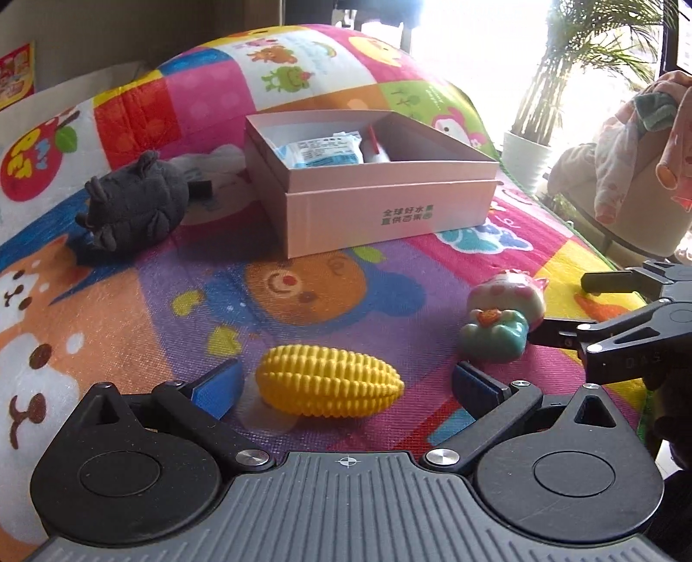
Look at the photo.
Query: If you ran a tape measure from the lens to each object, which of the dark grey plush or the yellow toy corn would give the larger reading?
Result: The dark grey plush.
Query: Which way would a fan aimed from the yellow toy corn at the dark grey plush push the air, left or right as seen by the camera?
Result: Left.
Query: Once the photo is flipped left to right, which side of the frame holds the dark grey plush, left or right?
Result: Right.
